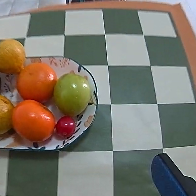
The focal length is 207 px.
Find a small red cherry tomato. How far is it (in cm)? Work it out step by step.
Pixel: (65, 126)
Opposite edges: (63, 137), (68, 116)
Apparent size = √((68 - 63)² + (137 - 116)²) = 22 px
Actual size ≈ 3.2 cm
Depth = focal length · actual size / apparent size = 207 · 3.2 / 22 = 30.1 cm
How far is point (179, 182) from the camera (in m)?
0.084
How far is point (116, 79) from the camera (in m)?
0.352
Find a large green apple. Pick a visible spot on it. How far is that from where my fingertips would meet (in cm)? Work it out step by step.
Where the fingertips would meet: at (73, 154), depth ≈ 12.9 cm
Large green apple: at (72, 94), depth ≈ 28.2 cm
Ahead = object depth - fingertip depth = 28.2 - 12.9 = 15.3 cm
Right of the fingertips ≈ 0.0 cm
Down from the fingertips ≈ -4.0 cm
Total distance = √(ahead² + right² + down²) = √(15.3² + 0.0² + (-4.0)²) = 15.8 cm
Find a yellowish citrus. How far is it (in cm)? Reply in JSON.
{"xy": [7, 56], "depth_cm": 30.1}
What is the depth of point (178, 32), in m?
0.390
